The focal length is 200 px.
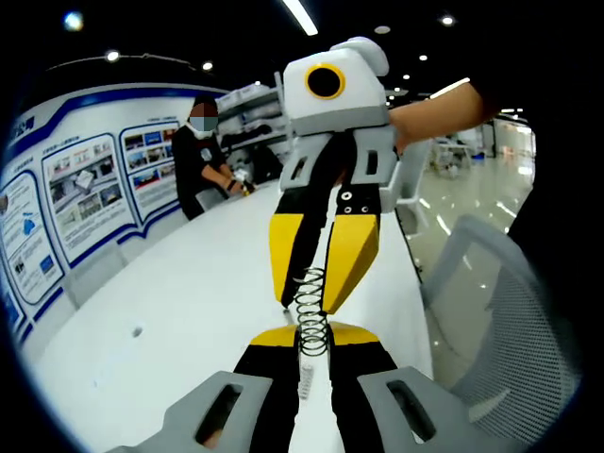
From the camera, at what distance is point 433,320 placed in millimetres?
274

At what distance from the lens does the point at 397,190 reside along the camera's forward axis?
0.110 metres

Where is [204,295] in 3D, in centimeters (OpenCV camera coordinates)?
(-25.5, 15.9, 43.0)

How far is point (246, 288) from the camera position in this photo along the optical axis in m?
0.440

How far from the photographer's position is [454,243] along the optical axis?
0.268m

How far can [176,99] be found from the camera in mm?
1870

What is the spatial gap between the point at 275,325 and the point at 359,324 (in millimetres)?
146

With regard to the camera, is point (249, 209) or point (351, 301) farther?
point (249, 209)

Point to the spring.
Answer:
[311, 311]

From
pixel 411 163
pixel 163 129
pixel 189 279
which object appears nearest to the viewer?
pixel 189 279

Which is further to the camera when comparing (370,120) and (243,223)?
(243,223)

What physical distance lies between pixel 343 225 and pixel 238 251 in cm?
58.6

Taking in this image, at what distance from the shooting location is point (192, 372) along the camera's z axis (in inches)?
9.22

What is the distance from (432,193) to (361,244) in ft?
10.691

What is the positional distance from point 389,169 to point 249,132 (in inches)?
97.62

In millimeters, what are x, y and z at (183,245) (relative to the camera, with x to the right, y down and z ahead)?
(-557, 65, 777)

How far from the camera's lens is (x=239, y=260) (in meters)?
0.568

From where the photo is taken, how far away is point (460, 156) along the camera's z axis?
3450 millimetres
